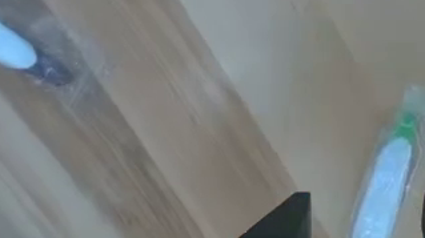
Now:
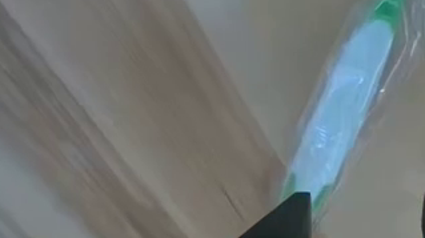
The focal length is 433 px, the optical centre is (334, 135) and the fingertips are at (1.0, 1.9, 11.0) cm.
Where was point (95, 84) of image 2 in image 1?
[201, 198]
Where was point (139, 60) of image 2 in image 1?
[231, 178]
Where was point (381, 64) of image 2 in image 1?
[405, 167]
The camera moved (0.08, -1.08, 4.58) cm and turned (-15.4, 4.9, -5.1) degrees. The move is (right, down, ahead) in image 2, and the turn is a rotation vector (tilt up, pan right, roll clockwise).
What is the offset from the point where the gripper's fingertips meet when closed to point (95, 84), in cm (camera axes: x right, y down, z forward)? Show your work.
Match in image 1: (201, 198)
Lens distortion: small
Corrected for the turn = (201, 198) rotated by (15.4, -4.9, 5.1) degrees = (159, 67)
Shift in x = 159 − 95 = 64 px
Pixels from centre = 159 − 334 = -175 px
Depth = (focal length × move right − pixels from centre × move ahead) / shift = (433 × 0.08 − (-175) × 4.58) / 64 = (34.64 − (-801.5)) / 64 = 836.14 / 64 = 13.1 cm
Right of the camera = (x − centre x) × depth / focal length = (95 − 334) × 13.1 / 433 = -7.2 cm
Down from the camera = (y − centre y) × depth / focal length = (84 − 135) × 13.1 / 433 = -1.5 cm
Offset = (right, down, depth) − fingertips = (-7.2, -1.5, 13.1) − (1.0, 1.9, 11.0) = (-8.2, -3.4, 2.1) cm
If I closed now, would that point be between the fingertips? no
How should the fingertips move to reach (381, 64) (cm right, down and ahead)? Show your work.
Match in image 1: (405, 167)
Lens distortion: small
Corrected for the turn = (405, 167) rotated by (15.4, -4.9, 5.1) degrees = (370, 54)
Shift in x = 370 − 381 = -11 px
Pixels from centre = 370 − 334 = 36 px
Depth = (focal length × move right − pixels from centre × move ahead) / shift = (433 × 0.08 − 36 × 4.58) / (-11) = (34.64 − 164.88) / (-11) = -130.24 / (-11) = 11.8 cm
Right of the camera = (x − centre x) × depth / focal length = (381 − 334) × 11.8 / 433 = 1.3 cm
Down from the camera = (y − centre y) × depth / focal length = (64 − 135) × 11.8 / 433 = -1.9 cm
Offset = (right, down, depth) − fingertips = (1.3, -1.9, 11.8) − (1.0, 1.9, 11.0) = (0.3, -3.8, 0.8) cm
If I closed now, would that point be between the fingertips? no
